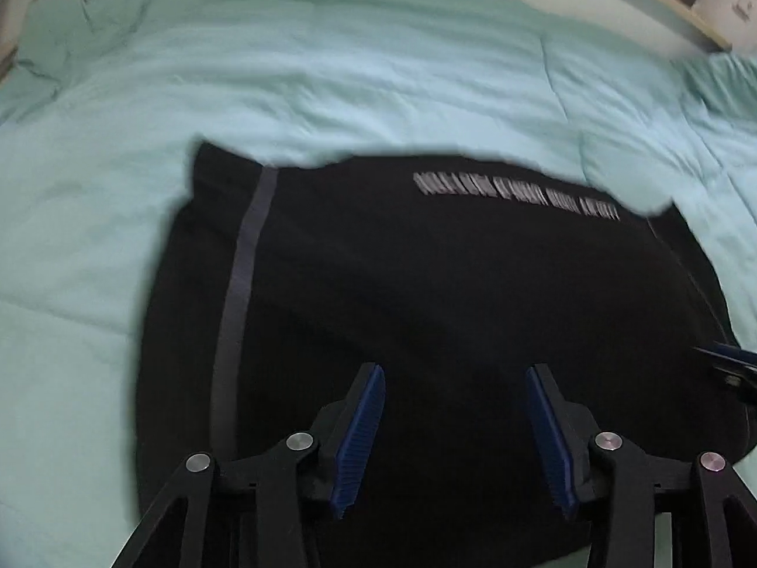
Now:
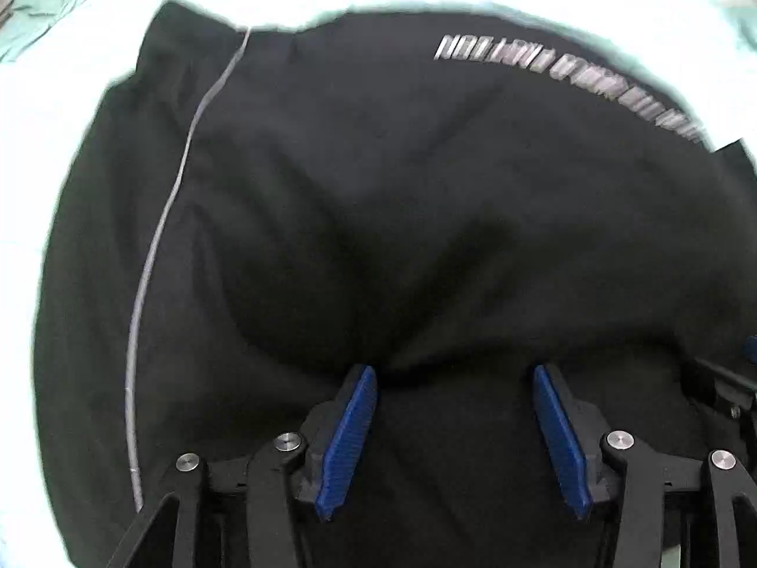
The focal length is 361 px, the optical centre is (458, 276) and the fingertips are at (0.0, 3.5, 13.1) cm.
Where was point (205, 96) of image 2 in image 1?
[245, 215]
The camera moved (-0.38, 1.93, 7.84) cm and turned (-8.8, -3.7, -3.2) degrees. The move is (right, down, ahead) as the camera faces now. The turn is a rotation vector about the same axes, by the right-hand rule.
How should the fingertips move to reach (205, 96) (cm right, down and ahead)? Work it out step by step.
In image 1: (245, 215)
Lens distortion: too large to triangulate
Depth: about 15.0 cm
Right of the camera: about -14.6 cm
Down from the camera: about -10.4 cm
Offset = (right, down, depth) - fingertips = (-14.6, -10.4, 15.0) - (0.0, 3.5, 13.1) = (-14.6, -13.9, 1.9) cm
Would the fingertips close on that exact spot? no
